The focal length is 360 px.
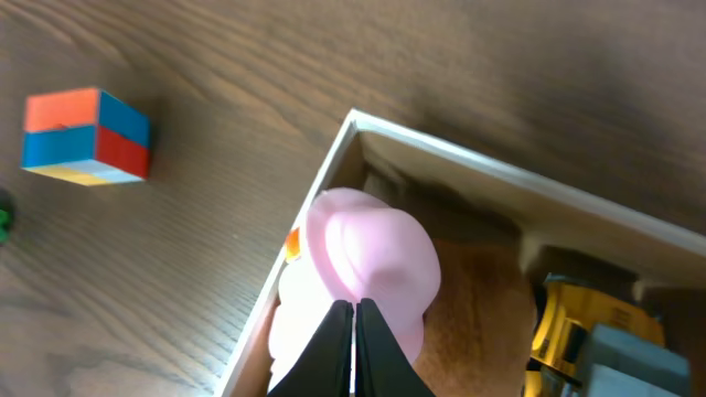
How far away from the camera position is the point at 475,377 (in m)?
0.140

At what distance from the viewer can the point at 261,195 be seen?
0.253 meters

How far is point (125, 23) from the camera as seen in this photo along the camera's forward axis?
0.970ft

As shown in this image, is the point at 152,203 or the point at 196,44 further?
the point at 196,44

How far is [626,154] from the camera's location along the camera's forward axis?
23.2 centimetres

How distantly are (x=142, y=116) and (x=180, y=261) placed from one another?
0.371ft

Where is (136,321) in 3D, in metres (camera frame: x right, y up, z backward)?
(-0.148, -0.086, -0.246)

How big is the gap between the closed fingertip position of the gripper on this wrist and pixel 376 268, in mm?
23

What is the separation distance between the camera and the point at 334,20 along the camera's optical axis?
274 millimetres

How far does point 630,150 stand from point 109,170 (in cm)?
34.5

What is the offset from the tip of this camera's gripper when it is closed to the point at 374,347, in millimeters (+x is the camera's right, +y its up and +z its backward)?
(5, 7, 29)

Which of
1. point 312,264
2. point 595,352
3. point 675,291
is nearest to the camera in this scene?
point 312,264

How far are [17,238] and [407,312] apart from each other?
312 mm

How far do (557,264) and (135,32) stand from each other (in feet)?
1.177

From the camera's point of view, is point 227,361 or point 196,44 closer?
point 227,361

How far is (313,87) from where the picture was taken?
265mm

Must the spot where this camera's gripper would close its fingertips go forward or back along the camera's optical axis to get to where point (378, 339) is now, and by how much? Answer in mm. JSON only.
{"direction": "back", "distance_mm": 25}

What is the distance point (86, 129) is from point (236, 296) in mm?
142

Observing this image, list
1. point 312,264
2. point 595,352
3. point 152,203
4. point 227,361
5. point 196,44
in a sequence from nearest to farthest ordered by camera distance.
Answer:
1. point 312,264
2. point 595,352
3. point 227,361
4. point 152,203
5. point 196,44

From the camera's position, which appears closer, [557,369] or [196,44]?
[557,369]

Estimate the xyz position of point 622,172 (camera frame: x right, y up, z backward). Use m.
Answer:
(0.177, 0.016, -0.230)

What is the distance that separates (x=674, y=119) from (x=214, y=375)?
34.5cm

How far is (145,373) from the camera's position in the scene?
0.782 ft

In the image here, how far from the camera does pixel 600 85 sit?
0.794ft

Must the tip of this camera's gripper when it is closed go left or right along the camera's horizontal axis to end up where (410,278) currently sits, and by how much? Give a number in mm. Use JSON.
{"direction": "right", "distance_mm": 20}

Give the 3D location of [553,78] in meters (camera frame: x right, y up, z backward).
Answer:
(0.141, 0.082, -0.247)

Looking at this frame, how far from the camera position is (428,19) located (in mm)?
266
